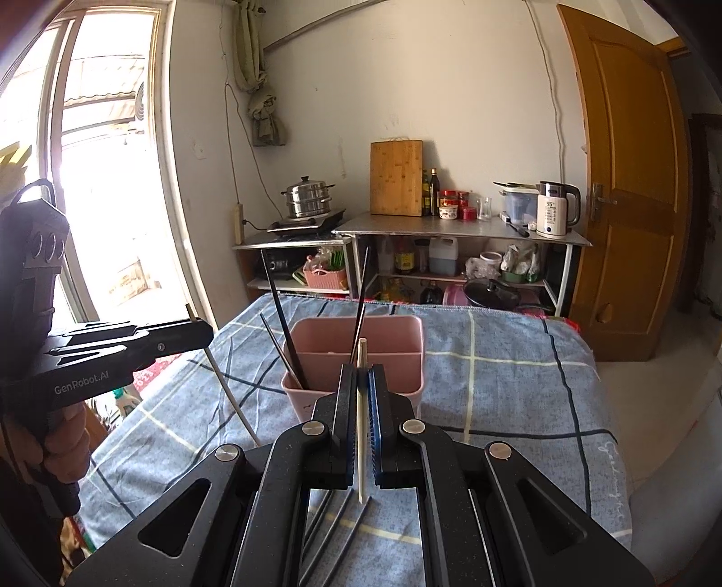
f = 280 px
Prompt: How far does point x=179, y=342 lie from the point of view of this shot?
Response: 14.1 cm

Prompt: Please report the distance between the lens and point x=434, y=204.
Response: 141.6 cm

Prompt: Work out how far point x=482, y=367 is from the camera's viewpoint.
Response: 40.6 cm

Prompt: Is point x=280, y=244 more in the foreground than point x=499, y=320? Write 1 for yes and 0 for no.
Response: 0

Prompt: What's the range from the camera to point x=343, y=500?
Response: 24.5 cm

Prompt: Find the distance between point x=434, y=204 and point x=179, y=342.
Response: 148.9 cm

